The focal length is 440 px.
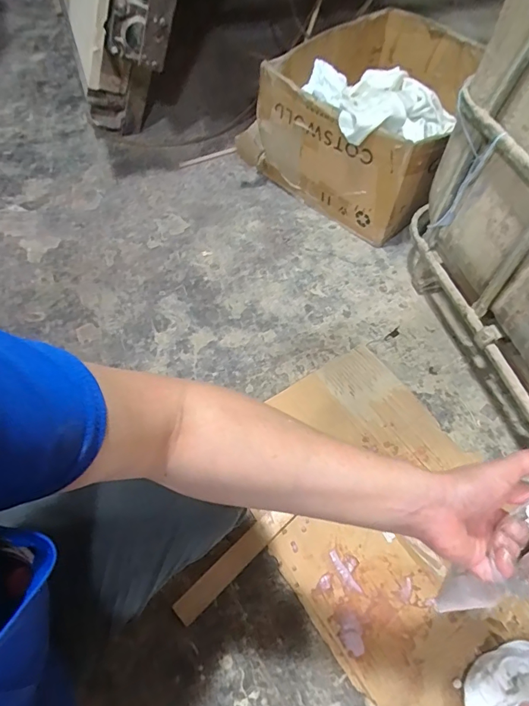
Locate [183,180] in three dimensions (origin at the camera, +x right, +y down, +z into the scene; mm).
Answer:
(-214, -458, 1155)

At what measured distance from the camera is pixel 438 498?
32.8 centimetres

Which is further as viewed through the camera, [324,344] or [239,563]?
[324,344]

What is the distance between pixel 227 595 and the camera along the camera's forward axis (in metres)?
0.62

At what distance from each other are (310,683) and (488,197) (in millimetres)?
749

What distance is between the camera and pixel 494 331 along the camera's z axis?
741 mm

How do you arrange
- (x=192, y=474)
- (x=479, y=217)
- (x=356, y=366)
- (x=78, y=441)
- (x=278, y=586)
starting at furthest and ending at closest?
(x=356, y=366) → (x=479, y=217) → (x=278, y=586) → (x=192, y=474) → (x=78, y=441)

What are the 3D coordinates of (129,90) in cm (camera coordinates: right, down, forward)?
(-34.9, -68.2, 112.9)

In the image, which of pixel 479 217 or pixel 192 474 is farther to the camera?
pixel 479 217

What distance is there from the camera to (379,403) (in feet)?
2.57

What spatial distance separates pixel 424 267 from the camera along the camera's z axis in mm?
904

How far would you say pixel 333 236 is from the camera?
1.05 meters

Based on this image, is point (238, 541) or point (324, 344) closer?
point (238, 541)

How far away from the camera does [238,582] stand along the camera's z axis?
625 millimetres

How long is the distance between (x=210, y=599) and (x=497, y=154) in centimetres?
77.5

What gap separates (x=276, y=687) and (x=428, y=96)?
3.558 ft

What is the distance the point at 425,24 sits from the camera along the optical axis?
1131mm

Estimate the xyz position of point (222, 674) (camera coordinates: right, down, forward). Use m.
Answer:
(-0.055, 0.416, 0.567)

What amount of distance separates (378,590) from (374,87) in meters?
0.97

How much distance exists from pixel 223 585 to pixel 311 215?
841mm

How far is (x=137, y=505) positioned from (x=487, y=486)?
275 millimetres

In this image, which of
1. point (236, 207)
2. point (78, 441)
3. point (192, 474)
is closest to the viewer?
point (78, 441)

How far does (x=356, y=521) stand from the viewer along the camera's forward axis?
332 mm
